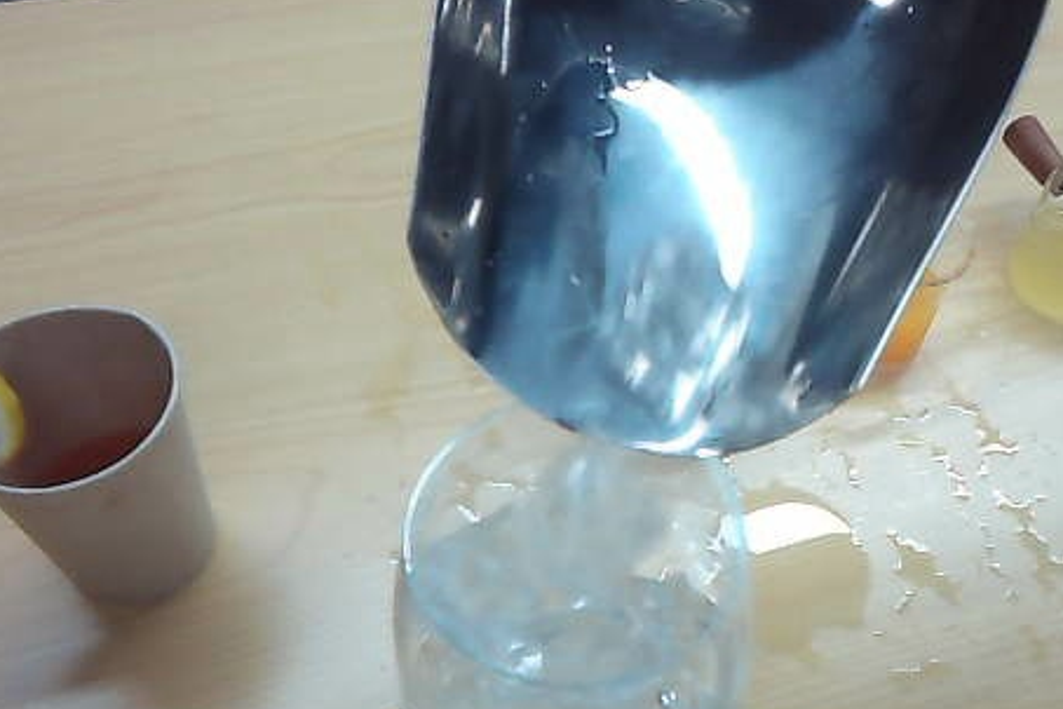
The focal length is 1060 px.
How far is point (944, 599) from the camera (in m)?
0.426
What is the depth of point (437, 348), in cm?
48.3
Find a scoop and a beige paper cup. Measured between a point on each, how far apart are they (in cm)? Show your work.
Scoop: pixel (721, 90), depth ≈ 21.6 cm
Beige paper cup: pixel (104, 489), depth ≈ 32.8 cm
Offset in the image plane ≈ 20.0 cm
Depth offset = 32.8 - 21.6 = 11.2 cm
Total distance = √(offset in the image plane² + depth offset²) = √(20.0² + 11.2²) = 22.9 cm
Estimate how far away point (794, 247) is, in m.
0.212
